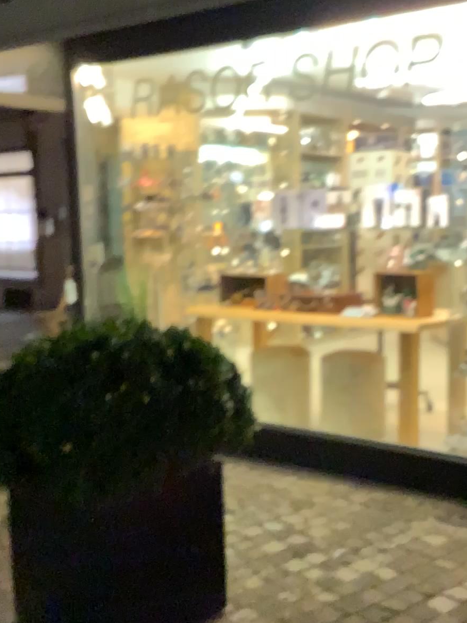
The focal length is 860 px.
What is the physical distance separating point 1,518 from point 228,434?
1644 millimetres

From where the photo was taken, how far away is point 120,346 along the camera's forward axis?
99.1 inches

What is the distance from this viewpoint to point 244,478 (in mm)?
4238

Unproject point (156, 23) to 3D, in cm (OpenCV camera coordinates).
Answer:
(-42, -159, 476)

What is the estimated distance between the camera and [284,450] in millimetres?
4543

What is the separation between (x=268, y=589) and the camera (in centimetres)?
296

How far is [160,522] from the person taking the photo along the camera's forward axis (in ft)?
8.70

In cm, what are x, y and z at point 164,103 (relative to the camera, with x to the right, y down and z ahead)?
(-39, -119, 490)

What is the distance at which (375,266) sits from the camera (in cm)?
491

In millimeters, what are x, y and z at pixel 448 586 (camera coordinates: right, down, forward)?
(730, 936, 2881)

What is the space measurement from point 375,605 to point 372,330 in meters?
2.19

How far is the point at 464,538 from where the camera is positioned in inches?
130

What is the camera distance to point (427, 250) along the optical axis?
4.85 metres

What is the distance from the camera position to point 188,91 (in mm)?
4776

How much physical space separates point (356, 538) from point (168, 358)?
1333 millimetres
